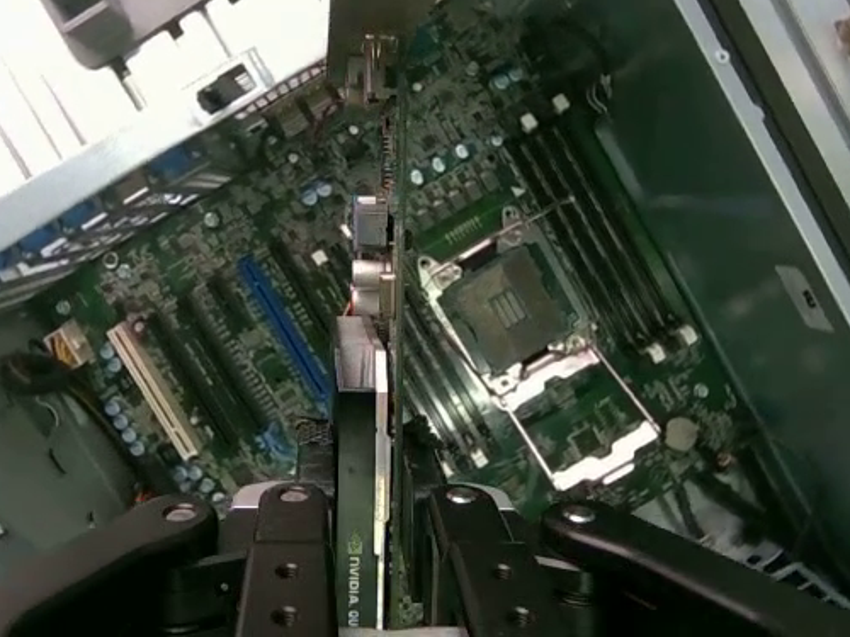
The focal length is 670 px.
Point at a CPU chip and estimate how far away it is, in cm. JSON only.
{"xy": [498, 306], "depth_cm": 38.2}
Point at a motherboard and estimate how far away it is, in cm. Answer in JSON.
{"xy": [563, 374], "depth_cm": 37.4}
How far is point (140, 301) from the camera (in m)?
0.384
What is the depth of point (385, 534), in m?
0.134
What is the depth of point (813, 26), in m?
0.396
